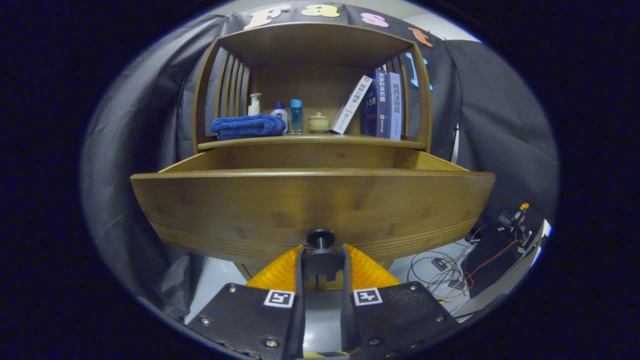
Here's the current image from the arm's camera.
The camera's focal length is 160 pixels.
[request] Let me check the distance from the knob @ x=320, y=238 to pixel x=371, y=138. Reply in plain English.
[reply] Estimated: 29 cm.
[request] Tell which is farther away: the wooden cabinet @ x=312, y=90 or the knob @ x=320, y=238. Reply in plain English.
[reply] My answer is the wooden cabinet.
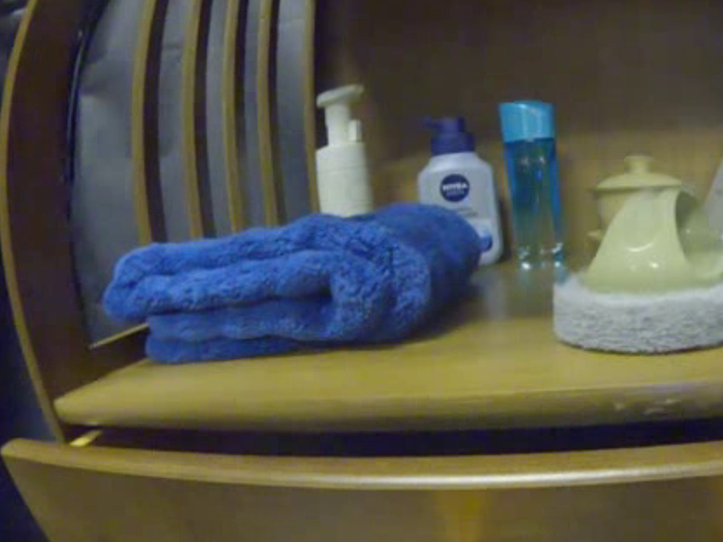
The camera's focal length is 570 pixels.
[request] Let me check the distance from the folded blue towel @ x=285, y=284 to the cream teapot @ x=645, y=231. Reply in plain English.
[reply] Estimated: 15 cm.
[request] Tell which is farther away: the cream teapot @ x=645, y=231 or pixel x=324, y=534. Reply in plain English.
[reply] My answer is the cream teapot @ x=645, y=231.
